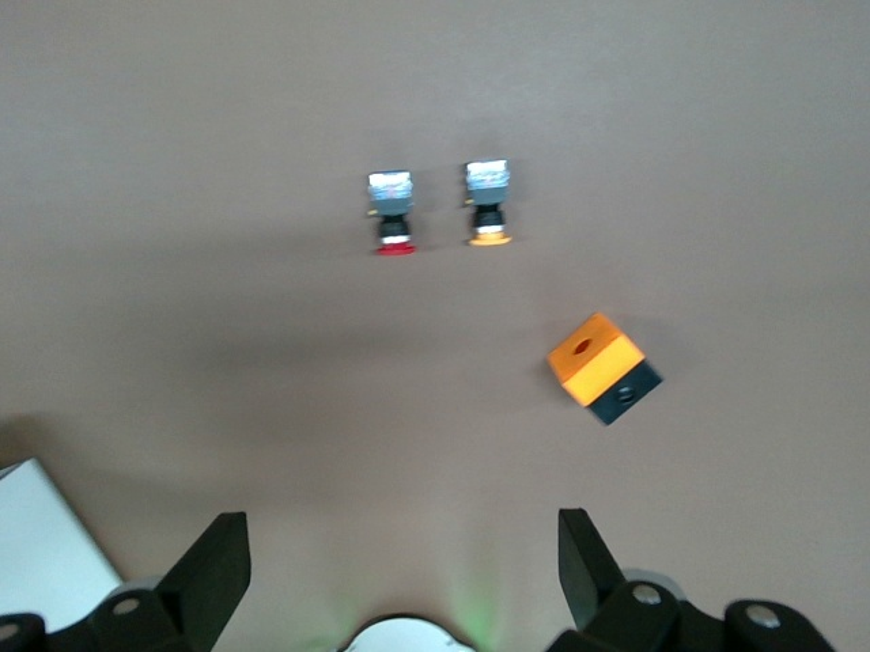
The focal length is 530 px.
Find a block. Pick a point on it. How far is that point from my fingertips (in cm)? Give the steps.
Where the fingertips would meet: pixel (403, 519), depth ≈ 16.4 cm
Block: pixel (600, 366), depth ≈ 48.6 cm
Ahead = object depth - fingertip depth = 48.6 - 16.4 = 32.2 cm
Right of the fingertips ≈ 16.1 cm
Down from the fingertips ≈ -2.5 cm
Distance = sqrt(ahead^2 + right^2 + down^2) = sqrt(32.2^2 + 16.1^2 + (-2.5)^2) = 36.1 cm
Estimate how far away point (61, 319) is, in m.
0.54
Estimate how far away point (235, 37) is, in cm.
46.4
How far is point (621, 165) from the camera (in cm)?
50.3
